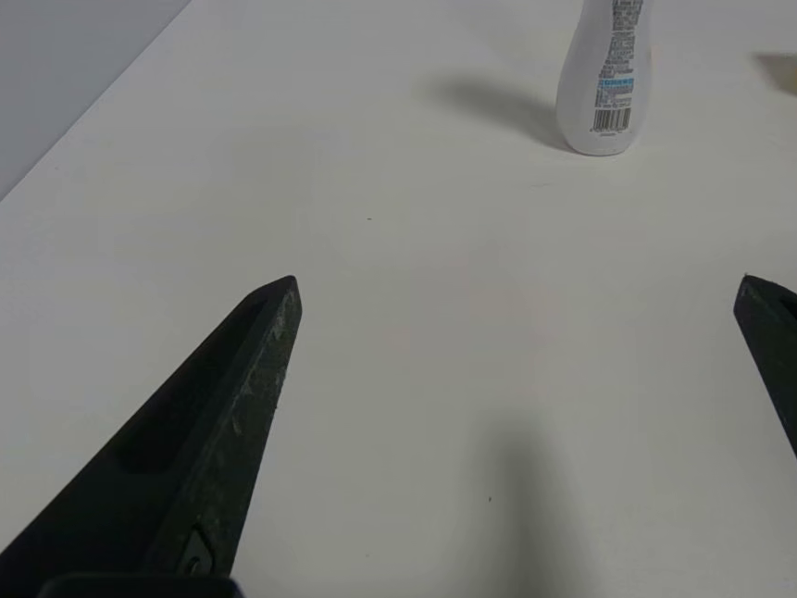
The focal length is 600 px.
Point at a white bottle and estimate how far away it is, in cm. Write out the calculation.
Position in the image: (609, 73)
Opposite edges: (566, 55), (649, 66)
Apparent span = sqrt((649 - 566)^2 + (66 - 55)^2) = 84 px
Real span ≈ 4.8 cm
Depth = focal length * real span / apparent span = 600 * 4.8 / 84 = 34.3 cm
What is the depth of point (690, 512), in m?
0.221
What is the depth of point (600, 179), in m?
0.369
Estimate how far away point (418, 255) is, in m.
0.326
